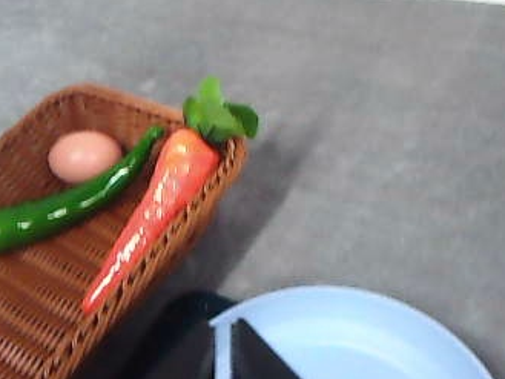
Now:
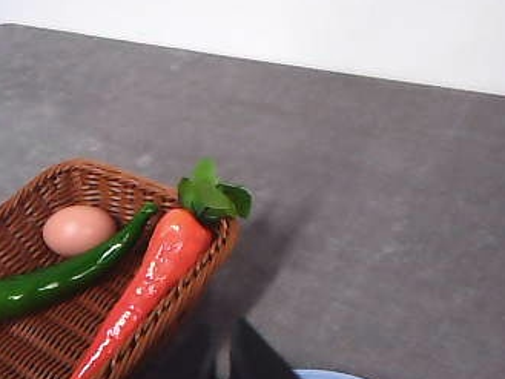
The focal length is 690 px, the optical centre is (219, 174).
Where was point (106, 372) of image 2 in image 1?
[117, 294]
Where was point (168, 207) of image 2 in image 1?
[173, 129]
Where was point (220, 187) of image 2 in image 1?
[226, 107]
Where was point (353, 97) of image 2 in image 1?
[363, 13]
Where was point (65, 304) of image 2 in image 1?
[74, 230]
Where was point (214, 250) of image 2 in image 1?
[221, 172]
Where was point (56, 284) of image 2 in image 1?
[64, 211]
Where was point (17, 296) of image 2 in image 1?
[26, 224]
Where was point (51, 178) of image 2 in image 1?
[54, 104]
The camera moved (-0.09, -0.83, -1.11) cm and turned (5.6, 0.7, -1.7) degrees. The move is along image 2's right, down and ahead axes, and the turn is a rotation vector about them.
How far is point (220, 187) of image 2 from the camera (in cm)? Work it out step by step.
Match in image 1: (226, 107)
Lens distortion: small
Without the rotation = (226, 107) rotated by (-5.6, -0.7, 1.7) degrees = (219, 175)
Disparity in y = 175 − 187 = -12 px
Pixels from centre = 175 − 174 = 1 px
Depth = (focal length × move down − pixels from centre × move ahead) ÷ disparity = (690 × (-0.83) − 1 × (-1.11)) ÷ (-12) = (-572.7 − (-1.11)) ÷ (-12) = -571.59 ÷ (-12) = 47.6 cm
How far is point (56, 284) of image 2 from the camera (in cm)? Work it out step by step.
Match in image 1: (64, 211)
Lens distortion: small
Without the rotation = (64, 211) rotated by (-5.6, -0.7, 1.7) degrees = (51, 275)
Disparity in y = 275 − 284 = -9 px, too small to triangulate
Depth ≈ 50.3 cm
